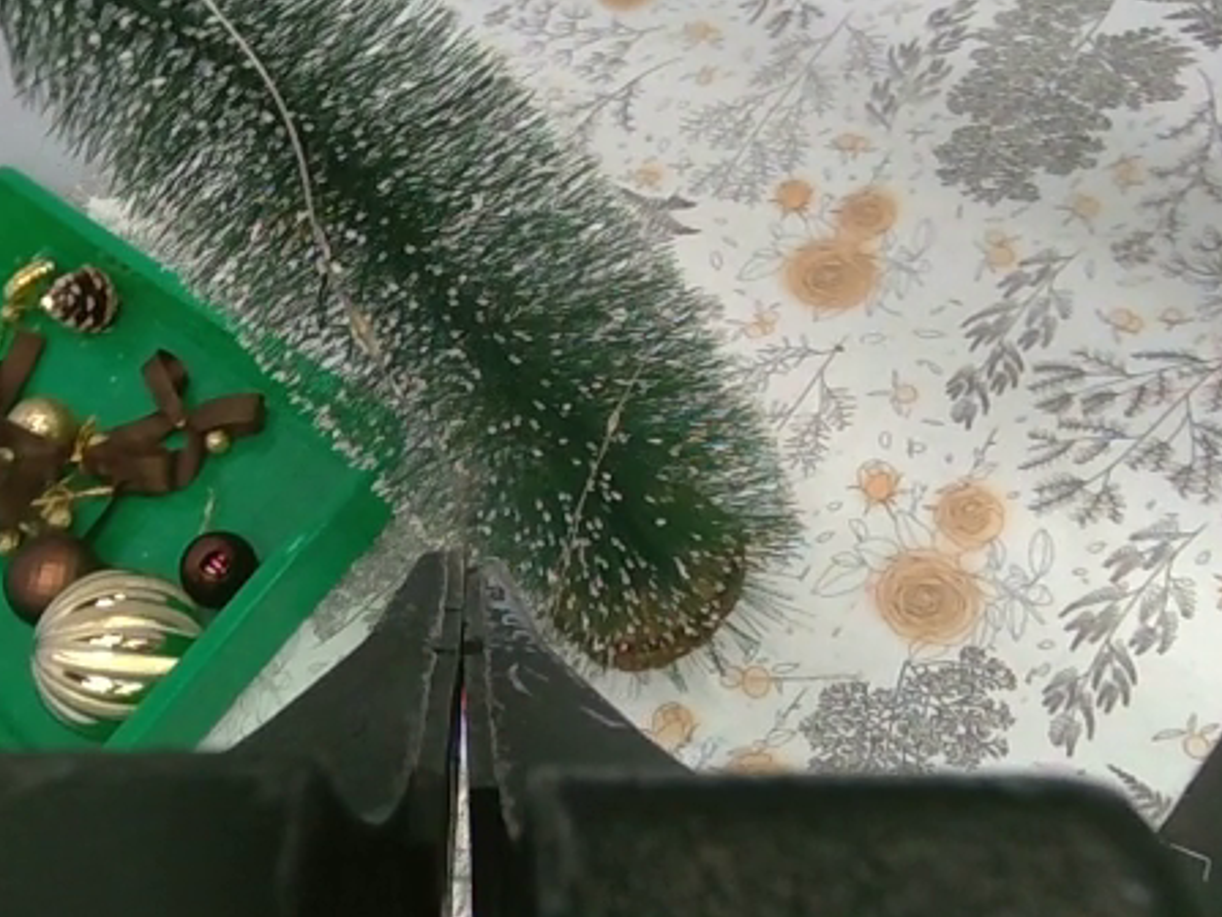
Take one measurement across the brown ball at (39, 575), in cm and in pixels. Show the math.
Physical span: about 4.4 cm
Opposite edges: (8, 600), (83, 541)
Apparent span = sqrt((83 - 8)^2 + (600 - 541)^2) = 95 px
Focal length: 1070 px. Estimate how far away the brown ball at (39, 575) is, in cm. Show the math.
Depth = focal length * physical span / apparent span = 1070 * 4.4 / 95 = 49.6 cm
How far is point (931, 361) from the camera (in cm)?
48.7
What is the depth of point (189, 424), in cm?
57.0
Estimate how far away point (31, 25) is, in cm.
21.2
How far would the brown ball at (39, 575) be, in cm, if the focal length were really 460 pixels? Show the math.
Depth = focal length * physical span / apparent span = 460 * 4.4 / 95 = 21.3 cm
